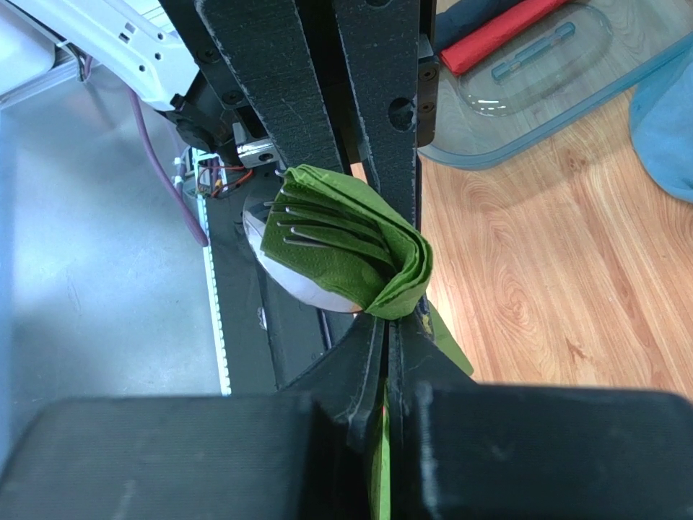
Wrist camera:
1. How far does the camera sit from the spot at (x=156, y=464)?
3.2 centimeters
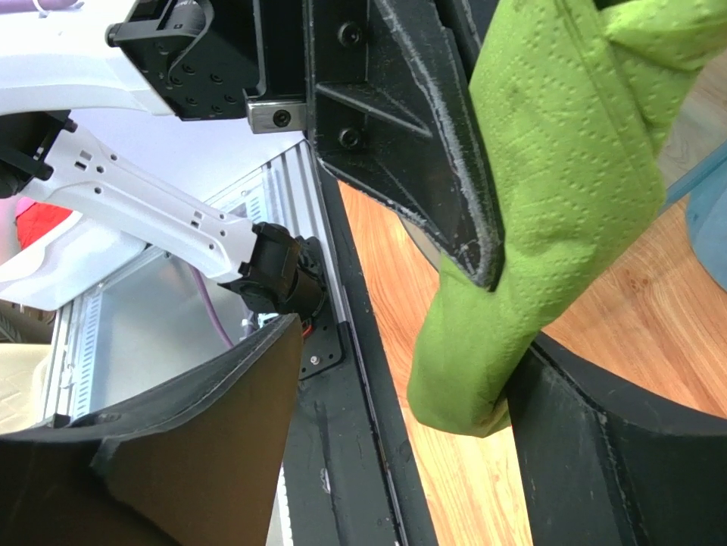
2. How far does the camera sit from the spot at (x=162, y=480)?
7.0 centimeters
